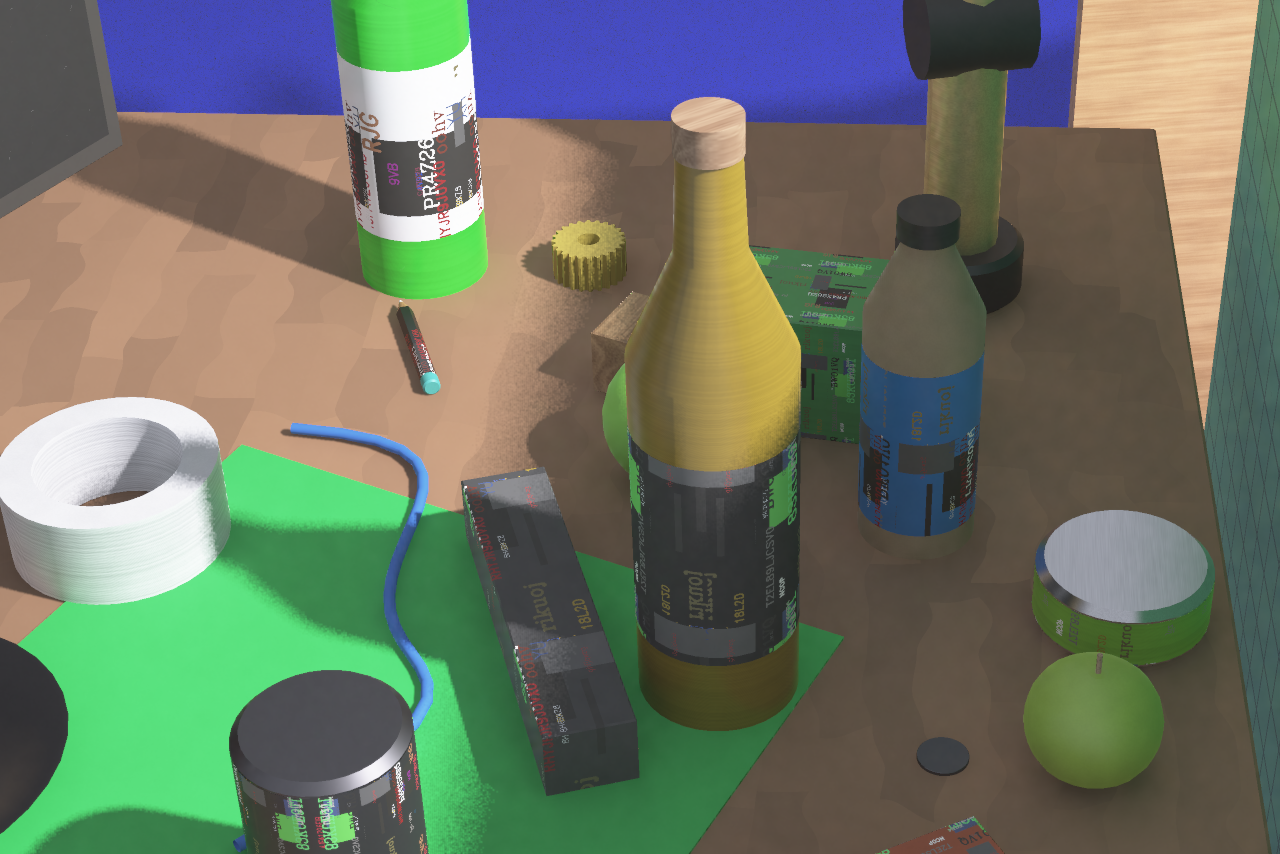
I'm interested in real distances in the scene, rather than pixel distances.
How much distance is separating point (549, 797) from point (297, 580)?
0.207 m

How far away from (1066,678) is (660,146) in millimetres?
614

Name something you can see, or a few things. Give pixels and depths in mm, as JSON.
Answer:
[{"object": "gear", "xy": [589, 255], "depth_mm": 1422}]

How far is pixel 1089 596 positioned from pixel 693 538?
20.7 centimetres

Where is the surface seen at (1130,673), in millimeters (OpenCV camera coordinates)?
(216, 108, 1064)

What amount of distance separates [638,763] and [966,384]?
245 mm

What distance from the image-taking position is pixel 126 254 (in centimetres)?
148.5

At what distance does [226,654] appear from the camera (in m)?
1.174

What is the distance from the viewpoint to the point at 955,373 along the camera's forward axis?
1.156m

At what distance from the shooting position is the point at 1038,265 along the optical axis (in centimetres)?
144.0

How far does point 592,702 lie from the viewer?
108.4 cm

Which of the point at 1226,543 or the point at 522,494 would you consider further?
the point at 1226,543

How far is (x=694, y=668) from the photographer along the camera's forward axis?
3.604 ft

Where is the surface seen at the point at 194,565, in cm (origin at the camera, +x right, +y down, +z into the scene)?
(-22.5, 7.0, 122.1)

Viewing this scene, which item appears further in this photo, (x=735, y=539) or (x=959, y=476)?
(x=959, y=476)

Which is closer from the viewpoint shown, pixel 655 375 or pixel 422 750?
pixel 655 375

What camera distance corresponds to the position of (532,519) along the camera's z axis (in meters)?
1.194

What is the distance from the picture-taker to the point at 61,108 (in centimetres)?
131.7
